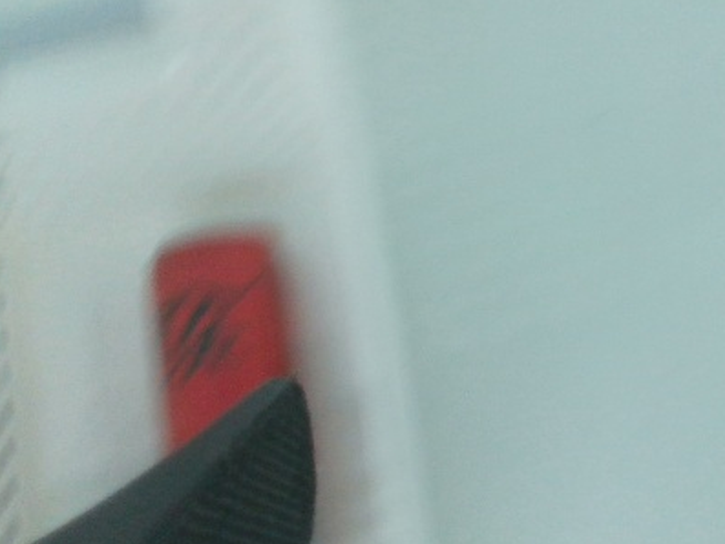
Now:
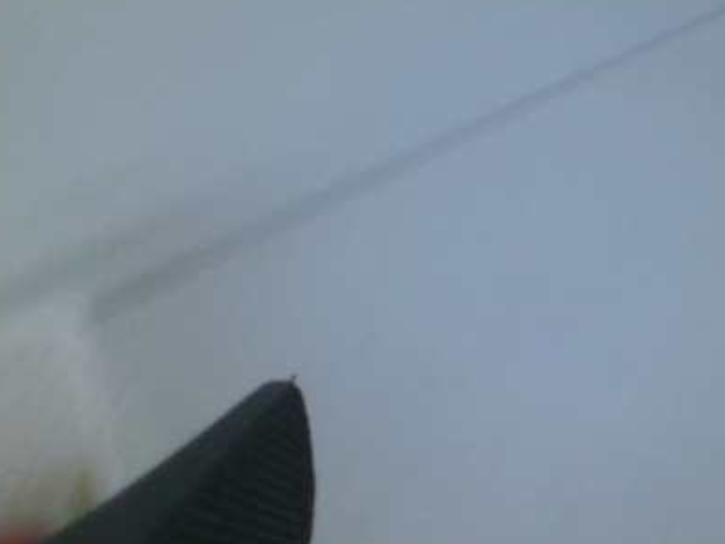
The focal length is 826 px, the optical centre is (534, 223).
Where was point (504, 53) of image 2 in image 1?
out of view
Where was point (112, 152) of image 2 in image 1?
out of view
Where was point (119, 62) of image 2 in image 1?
out of view
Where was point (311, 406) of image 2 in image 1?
[510, 199]
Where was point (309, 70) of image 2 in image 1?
out of view
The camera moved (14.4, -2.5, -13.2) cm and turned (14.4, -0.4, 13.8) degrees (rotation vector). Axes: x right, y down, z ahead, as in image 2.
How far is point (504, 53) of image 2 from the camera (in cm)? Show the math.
Match in image 1: out of view, so can't triangulate
Depth by eye ≈ 59.3 cm
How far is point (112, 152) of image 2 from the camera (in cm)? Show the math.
Match in image 1: out of view, so can't triangulate
Depth by eye ≈ 48.8 cm
